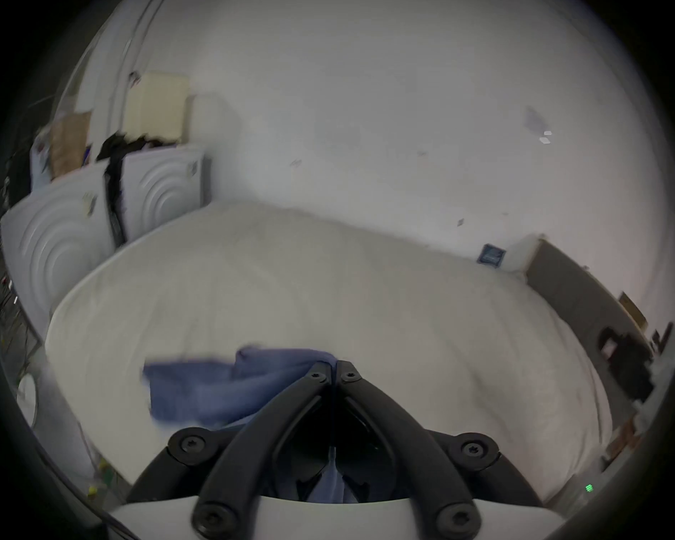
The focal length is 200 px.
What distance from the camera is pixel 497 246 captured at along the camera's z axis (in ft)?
3.322

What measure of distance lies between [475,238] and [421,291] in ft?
2.392

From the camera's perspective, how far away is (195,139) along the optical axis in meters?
1.006

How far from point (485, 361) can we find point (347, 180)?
100.0cm

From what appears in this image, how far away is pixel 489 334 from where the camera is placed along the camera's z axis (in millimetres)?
486

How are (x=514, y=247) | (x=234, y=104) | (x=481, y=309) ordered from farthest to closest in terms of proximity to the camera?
1. (x=514, y=247)
2. (x=234, y=104)
3. (x=481, y=309)

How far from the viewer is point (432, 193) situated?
967mm

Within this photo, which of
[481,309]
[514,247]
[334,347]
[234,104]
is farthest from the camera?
[514,247]

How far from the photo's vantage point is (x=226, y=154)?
1.044 metres

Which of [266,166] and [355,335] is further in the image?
[266,166]

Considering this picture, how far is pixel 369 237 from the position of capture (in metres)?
0.940

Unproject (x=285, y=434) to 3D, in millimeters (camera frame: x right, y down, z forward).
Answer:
(-16, 52, 49)

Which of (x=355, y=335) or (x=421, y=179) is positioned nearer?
(x=355, y=335)

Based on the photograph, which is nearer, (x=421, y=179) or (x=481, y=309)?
(x=481, y=309)

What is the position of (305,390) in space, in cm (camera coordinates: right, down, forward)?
(-1.3, 5.1, 7.6)

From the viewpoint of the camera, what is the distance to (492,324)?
528 millimetres

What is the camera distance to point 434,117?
2.514ft

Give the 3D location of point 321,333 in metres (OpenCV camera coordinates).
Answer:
(-0.033, 0.132, 0.408)

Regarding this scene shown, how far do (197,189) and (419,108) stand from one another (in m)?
1.334

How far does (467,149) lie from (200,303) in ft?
4.235

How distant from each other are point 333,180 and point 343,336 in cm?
87.9

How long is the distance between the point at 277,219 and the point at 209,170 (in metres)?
0.779

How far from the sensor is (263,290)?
0.480 metres
